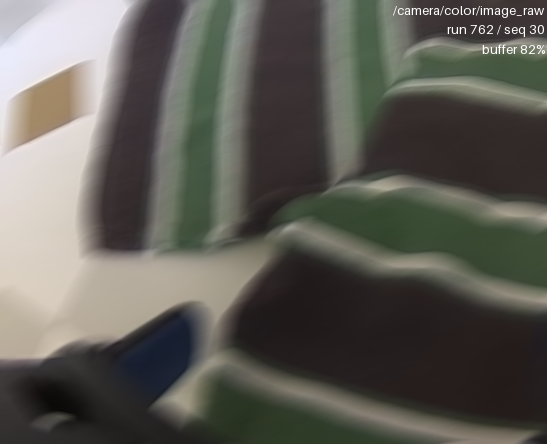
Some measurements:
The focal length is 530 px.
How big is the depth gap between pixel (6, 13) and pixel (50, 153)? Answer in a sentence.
Depth difference is 0.110 m.
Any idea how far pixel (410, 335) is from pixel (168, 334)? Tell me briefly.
Approximately 0.085 m.
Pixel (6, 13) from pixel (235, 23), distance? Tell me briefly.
~0.227 m
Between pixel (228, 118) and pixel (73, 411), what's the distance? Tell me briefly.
About 0.170 m.
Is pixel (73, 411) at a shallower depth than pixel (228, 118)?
yes
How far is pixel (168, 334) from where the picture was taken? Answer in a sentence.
I'd estimate 0.125 m.
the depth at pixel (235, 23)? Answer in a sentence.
That's 0.270 m.
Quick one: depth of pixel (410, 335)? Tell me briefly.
Somewhere near 0.170 m.
